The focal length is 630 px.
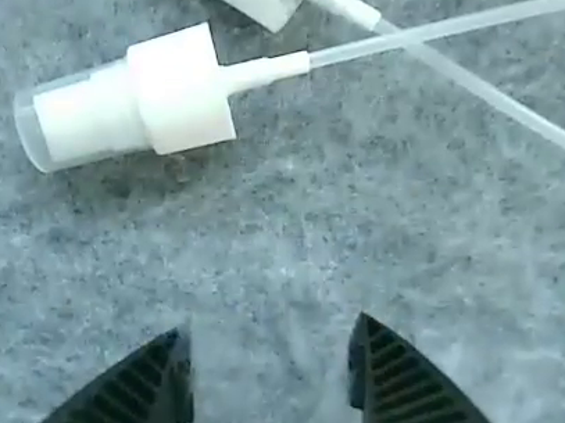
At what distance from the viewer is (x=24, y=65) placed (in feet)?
0.44

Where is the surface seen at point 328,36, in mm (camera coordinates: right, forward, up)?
(10, 139, 37)

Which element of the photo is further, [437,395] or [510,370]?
[510,370]

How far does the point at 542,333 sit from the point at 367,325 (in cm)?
3.6

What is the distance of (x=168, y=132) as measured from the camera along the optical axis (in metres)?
0.12

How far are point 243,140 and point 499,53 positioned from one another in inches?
2.25

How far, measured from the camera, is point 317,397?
0.422 ft

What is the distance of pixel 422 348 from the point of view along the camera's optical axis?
13.2cm

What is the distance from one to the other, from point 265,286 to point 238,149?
3.0 centimetres

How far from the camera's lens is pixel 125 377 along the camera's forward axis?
0.11 meters

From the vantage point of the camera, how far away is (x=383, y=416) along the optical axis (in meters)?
0.10

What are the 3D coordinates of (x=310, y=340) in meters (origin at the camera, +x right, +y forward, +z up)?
(0.006, 0.130, -0.027)

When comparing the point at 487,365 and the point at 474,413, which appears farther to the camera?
the point at 487,365

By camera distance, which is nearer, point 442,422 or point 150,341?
point 442,422

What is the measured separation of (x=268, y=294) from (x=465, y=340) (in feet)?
0.14

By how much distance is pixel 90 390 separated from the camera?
104mm

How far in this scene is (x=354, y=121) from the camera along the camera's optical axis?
0.14m

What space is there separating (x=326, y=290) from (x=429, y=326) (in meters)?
0.02

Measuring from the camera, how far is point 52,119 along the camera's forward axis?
0.390 feet

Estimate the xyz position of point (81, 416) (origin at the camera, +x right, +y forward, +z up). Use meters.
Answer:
(-0.032, 0.097, -0.033)

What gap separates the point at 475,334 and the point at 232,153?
0.06m
